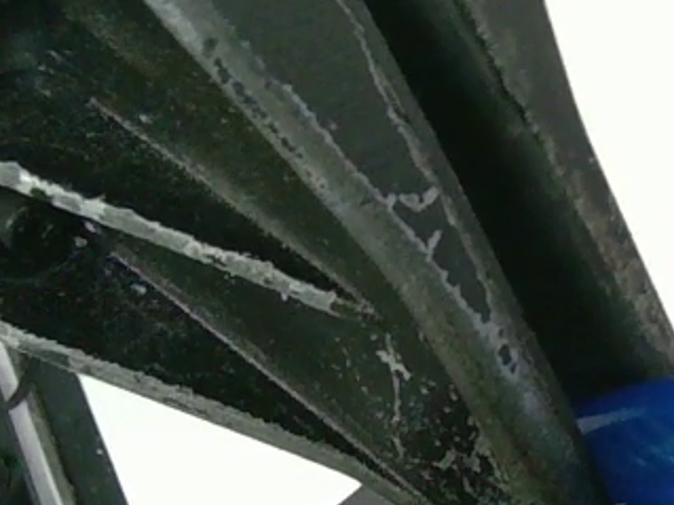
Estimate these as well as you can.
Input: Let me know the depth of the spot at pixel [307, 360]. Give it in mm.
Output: Around 90 mm.
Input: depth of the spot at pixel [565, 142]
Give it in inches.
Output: 3.2 in, roughly.
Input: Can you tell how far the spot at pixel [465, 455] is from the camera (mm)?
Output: It's about 82 mm away.
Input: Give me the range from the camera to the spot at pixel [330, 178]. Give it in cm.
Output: Depth: 7.0 cm.
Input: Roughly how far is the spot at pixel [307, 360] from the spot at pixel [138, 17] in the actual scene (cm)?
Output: Just about 3.4 cm.
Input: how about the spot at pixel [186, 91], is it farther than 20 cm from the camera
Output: No.
